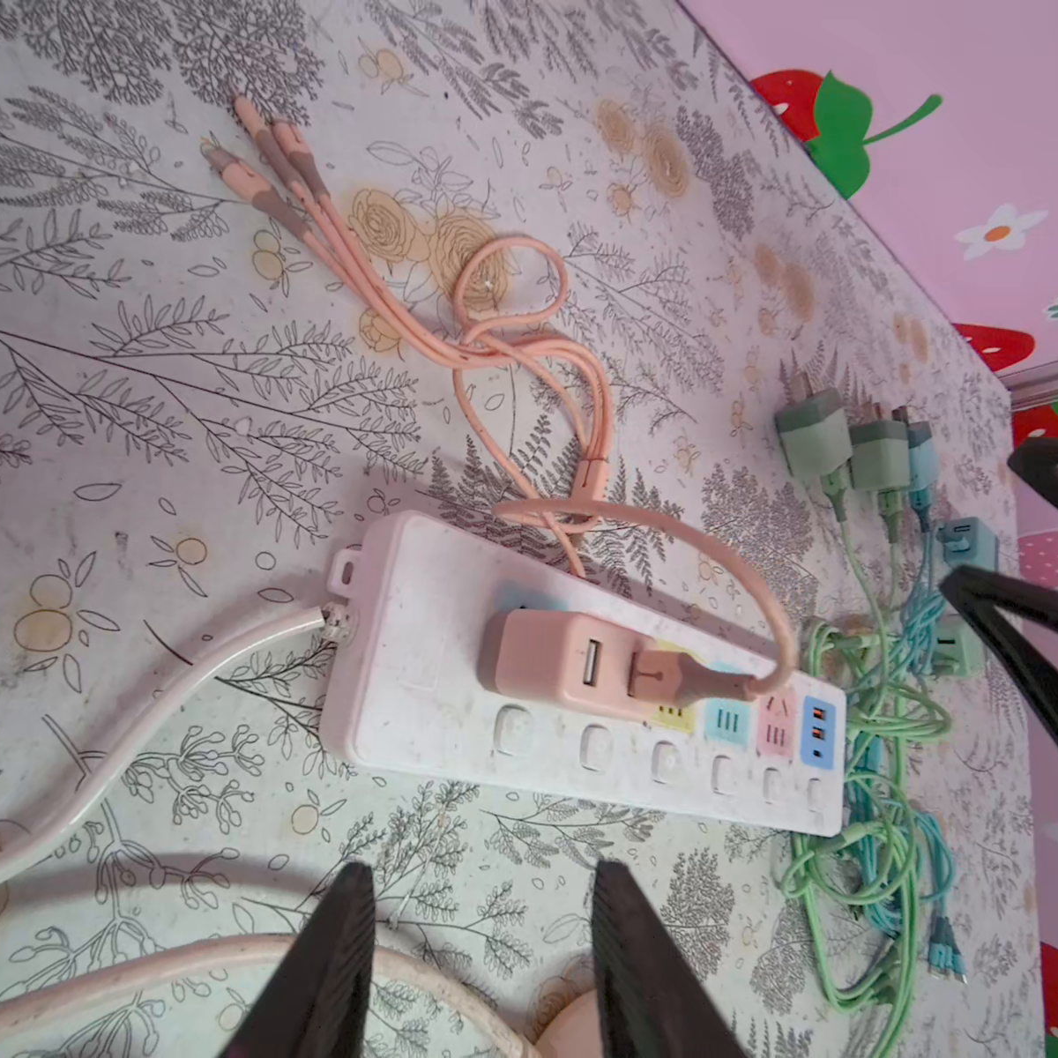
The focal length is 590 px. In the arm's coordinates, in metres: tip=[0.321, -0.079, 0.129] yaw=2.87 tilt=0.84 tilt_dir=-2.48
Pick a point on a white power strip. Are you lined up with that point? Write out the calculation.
White power strip: at (744, 762)
Where the gripper would land if lowered straight down: (274, 780)
Gap right in the picture ≈ 0.215 m
Gap up in the picture ≈ -0.010 m (measured parallel to the ground, though from here the point appears above the landing spot)
Picture right, in the arm's axes = (cos(yaw), sin(yaw)) = (cos(2.87), sin(2.87)) = (-0.963, 0.268)
Picture up, in the arm's axes = (-sin(yaw), cos(yaw)) = (-0.268, -0.963)
Move = gap right * picture right + gap up * picture up = 0.215 * (-0.963, 0.268) + (-0.010) * (-0.268, -0.963) = (-0.204, 0.067) m
Target = tip + move = (0.321, -0.079) + (-0.204, 0.067) = (0.117, -0.012) m
Distance to move = sqrt((-0.204)^2 + 0.067^2) = 0.215 m
Lined up (within 0.02 m)? 0.215 >= 0.02, so no
